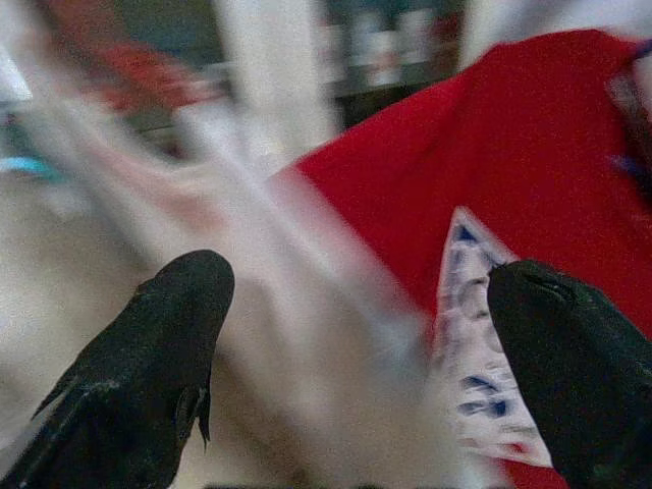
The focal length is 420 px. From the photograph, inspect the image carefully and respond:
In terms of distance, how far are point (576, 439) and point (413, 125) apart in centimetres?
29.2

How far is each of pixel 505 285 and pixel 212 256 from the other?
66 millimetres

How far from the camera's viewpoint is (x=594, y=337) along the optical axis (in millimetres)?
68

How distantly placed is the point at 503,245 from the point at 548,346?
0.836ft

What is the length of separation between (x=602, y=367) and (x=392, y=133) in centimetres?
29.3

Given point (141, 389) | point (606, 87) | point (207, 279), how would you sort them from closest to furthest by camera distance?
point (141, 389)
point (207, 279)
point (606, 87)

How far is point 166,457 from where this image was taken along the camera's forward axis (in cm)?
6.9

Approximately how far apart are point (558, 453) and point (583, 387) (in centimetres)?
1.4

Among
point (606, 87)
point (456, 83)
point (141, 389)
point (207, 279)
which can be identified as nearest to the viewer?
point (141, 389)

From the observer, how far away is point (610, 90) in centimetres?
23.9

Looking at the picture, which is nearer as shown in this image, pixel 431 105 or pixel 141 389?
pixel 141 389

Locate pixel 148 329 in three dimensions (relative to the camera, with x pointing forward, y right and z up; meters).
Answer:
(0.066, -0.029, -0.014)

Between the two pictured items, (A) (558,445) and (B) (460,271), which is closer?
(A) (558,445)

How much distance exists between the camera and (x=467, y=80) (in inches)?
12.12

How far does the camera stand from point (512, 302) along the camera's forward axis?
9.1cm

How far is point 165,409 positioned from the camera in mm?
67

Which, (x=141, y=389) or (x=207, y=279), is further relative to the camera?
(x=207, y=279)

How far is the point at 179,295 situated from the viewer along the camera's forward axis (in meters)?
0.074

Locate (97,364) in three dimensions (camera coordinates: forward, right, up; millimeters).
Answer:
(60, -34, -17)

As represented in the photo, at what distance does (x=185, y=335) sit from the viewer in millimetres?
74

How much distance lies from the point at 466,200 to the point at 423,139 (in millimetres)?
62

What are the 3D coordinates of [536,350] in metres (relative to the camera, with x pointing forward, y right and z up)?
(0.083, 0.041, -0.021)

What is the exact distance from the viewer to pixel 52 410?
55 mm
